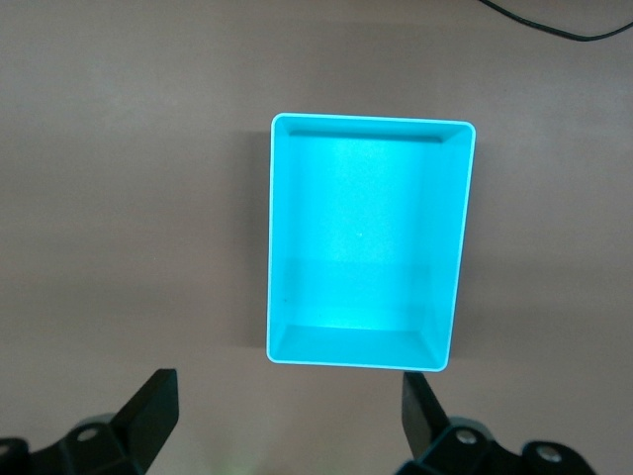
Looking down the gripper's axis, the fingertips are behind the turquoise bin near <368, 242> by 0.40 metres.
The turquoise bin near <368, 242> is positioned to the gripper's right.
